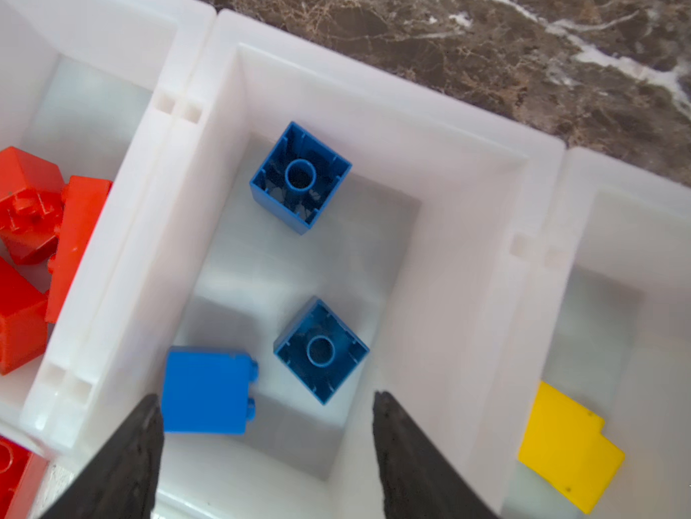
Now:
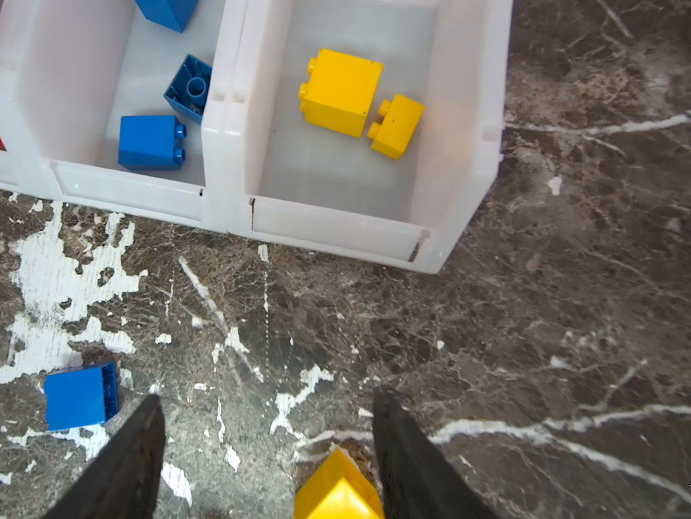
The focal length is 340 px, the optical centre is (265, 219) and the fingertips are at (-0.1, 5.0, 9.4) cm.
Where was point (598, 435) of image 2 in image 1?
out of view
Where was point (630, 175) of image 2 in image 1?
out of view
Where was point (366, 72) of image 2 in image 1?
[580, 431]
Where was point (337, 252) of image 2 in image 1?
out of view
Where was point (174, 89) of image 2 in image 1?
[288, 344]
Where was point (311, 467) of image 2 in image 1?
out of view
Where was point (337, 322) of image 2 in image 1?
out of view
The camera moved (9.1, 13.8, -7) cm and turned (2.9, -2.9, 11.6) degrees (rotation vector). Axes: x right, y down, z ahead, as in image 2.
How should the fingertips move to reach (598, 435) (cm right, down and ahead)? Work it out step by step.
In image 1: out of view, so can't triangulate
Depth ≈ 19.3 cm
Right of the camera ≈ 19.0 cm
Down from the camera ≈ 11.5 cm
Offset = (right, down, depth) - fingertips = (19.0, 11.5, 19.3) - (-0.1, 5.0, 9.4) = (19.1, 6.5, 9.9) cm
Between the fingers? no
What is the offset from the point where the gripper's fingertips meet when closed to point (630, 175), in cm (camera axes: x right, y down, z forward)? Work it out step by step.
In image 1: out of view, so can't triangulate
Depth ≈ 20.9 cm
Right of the camera ≈ 22.6 cm
Down from the camera ≈ -2.6 cm
Offset = (right, down, depth) - fingertips = (22.6, -2.6, 20.9) - (-0.1, 5.0, 9.4) = (22.7, -7.6, 11.5) cm
Between the fingers? no
